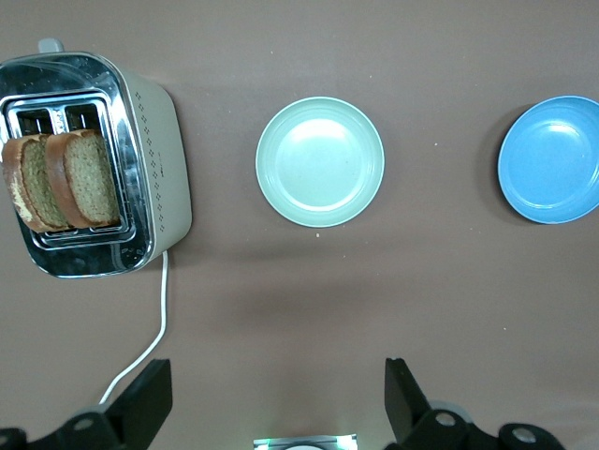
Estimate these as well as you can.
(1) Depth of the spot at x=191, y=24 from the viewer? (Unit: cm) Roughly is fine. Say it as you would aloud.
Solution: Fifty-four centimetres
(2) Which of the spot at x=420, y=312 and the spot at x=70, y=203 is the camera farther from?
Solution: The spot at x=420, y=312
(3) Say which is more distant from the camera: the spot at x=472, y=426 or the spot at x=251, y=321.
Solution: The spot at x=251, y=321
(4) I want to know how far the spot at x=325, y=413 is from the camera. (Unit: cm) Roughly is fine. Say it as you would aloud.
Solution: Sixty-seven centimetres
